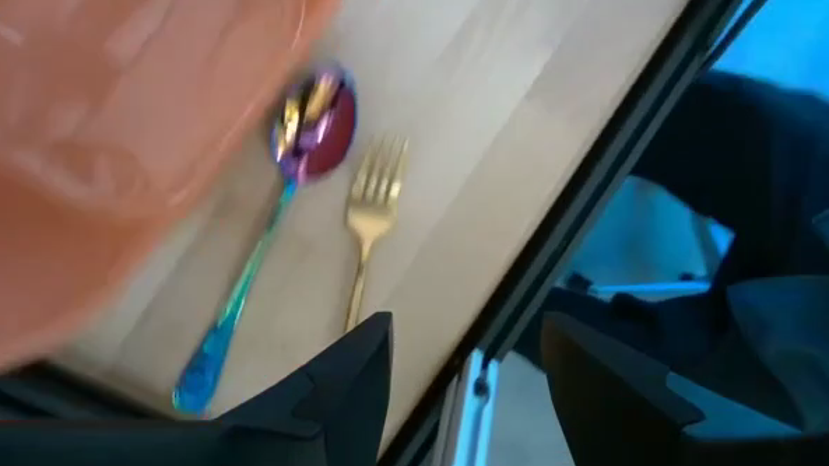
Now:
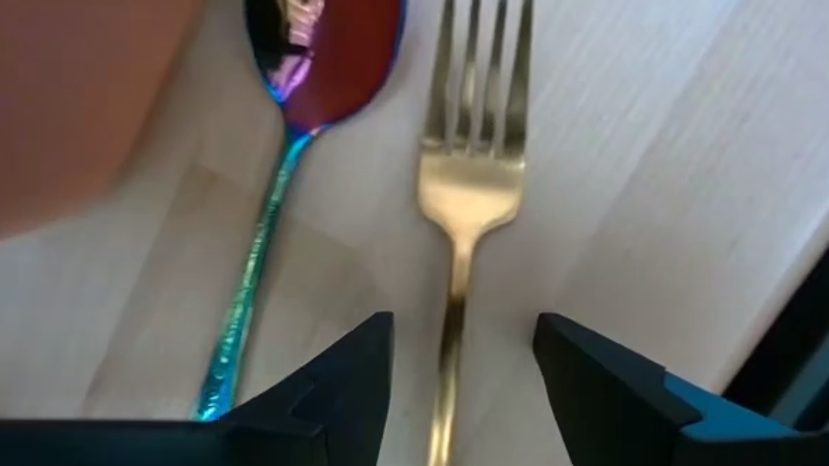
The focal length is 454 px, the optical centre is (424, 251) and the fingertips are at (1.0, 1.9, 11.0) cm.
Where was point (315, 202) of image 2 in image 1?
[295, 218]
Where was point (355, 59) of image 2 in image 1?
[324, 153]
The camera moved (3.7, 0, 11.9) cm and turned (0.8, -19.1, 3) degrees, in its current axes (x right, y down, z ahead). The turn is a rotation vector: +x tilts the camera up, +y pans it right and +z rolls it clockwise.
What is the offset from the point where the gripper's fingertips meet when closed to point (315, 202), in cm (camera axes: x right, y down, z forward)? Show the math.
Match in image 1: (295, 218)
Lens distortion: small
Corrected for the turn = (295, 218) rotated by (-0.8, 19.1, -3) degrees = (448, 228)
Parallax in x = 448 - 315 = 133 px
Pixels from centre = 448 - 424 = 24 px
Depth = (focal length * move right - pixels from centre * move ahead) / parallax = (454 * 3.7 - 24 * 11.9) / 133 = (1679.8 - 285.6) / 133 = 1394.2 / 133 = 10.5 cm
Right of the camera = (x - centre x) * depth / focal length = (315 - 424) * 10.5 / 454 = -2.5 cm
Down from the camera = (y - centre y) * depth / focal length = (202 - 251) * 10.5 / 454 = -1.1 cm
Offset = (right, down, depth) - fingertips = (-2.5, -1.1, 10.5) - (1.0, 1.9, 11.0) = (-3.5, -3.0, -0.5) cm
Is that point where the fingertips would close? no
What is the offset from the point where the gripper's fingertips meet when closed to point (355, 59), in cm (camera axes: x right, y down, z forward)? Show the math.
Match in image 1: (324, 153)
Lens distortion: small
Corrected for the turn = (324, 153) rotated by (-0.8, 19.1, -3) degrees = (472, 163)
Parallax in x = 472 - 355 = 117 px
Pixels from centre = 472 - 424 = 48 px
Depth = (focal length * move right - pixels from centre * move ahead) / parallax = (454 * 3.7 - 48 * 11.9) / 117 = (1679.8 - 571.2) / 117 = 1108.6 / 117 = 9.5 cm
Right of the camera = (x - centre x) * depth / focal length = (355 - 424) * 9.5 / 454 = -1.4 cm
Down from the camera = (y - centre y) * depth / focal length = (59 - 251) * 9.5 / 454 = -4.0 cm
Offset = (right, down, depth) - fingertips = (-1.4, -4.0, 9.5) - (1.0, 1.9, 11.0) = (-2.4, -5.9, -1.5) cm
Is that point where the fingertips would close? no
